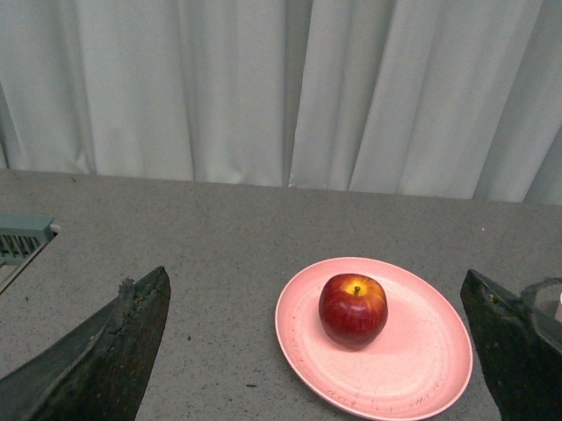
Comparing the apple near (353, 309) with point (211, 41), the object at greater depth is point (211, 41).
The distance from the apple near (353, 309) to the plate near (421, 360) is 11.0 cm.
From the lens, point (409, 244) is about 59.7 cm away.
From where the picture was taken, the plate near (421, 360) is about 39.8 cm away.
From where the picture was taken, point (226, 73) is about 61.4 cm away.
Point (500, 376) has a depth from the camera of 8.4 cm.
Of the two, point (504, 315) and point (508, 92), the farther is point (508, 92).
